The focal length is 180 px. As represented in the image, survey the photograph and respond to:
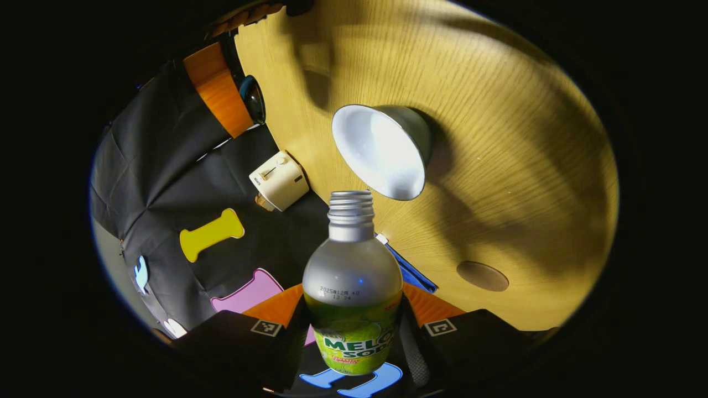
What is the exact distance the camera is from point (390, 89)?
0.118 m

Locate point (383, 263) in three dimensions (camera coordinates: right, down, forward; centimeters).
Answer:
(1.6, 3.6, 8.6)

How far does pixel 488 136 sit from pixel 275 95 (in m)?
0.370

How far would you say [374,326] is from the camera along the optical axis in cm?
7.5

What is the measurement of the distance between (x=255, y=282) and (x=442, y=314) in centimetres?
55.8

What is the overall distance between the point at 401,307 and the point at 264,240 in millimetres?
578

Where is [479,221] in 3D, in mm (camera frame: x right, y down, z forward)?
(138, 25, 156)

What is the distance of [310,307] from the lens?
84 mm

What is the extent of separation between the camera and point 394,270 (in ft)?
0.287

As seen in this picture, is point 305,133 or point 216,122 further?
point 216,122

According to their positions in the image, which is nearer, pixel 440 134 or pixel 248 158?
pixel 440 134

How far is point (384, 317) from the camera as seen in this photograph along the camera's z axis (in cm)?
7.7

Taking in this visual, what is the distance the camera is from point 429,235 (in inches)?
10.62

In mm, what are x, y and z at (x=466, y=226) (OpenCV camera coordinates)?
(137, 34, 180)

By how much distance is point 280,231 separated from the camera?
584 mm

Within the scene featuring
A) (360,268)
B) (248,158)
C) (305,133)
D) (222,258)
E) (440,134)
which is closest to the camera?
(360,268)

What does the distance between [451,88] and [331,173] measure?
0.339m

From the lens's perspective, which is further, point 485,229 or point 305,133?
point 305,133

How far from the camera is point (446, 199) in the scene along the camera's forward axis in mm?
178

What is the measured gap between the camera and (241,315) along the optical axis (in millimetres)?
60

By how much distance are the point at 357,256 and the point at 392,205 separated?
0.729 feet

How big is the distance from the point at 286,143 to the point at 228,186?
15.73 inches

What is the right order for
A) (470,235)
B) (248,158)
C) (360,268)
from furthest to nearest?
(248,158), (470,235), (360,268)
